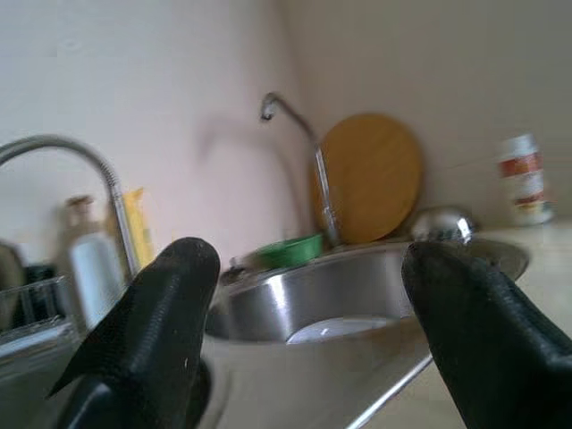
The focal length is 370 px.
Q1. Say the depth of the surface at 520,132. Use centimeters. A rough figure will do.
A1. Depth: 59 cm.

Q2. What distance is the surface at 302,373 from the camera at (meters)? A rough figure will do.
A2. The camera is 0.25 m from the surface at 302,373.

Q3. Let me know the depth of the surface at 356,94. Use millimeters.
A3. It's about 832 mm away.

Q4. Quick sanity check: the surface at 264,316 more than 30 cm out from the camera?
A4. yes

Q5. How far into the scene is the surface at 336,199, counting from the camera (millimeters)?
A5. Its depth is about 847 mm.

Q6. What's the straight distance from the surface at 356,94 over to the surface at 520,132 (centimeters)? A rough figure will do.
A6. approx 36 cm

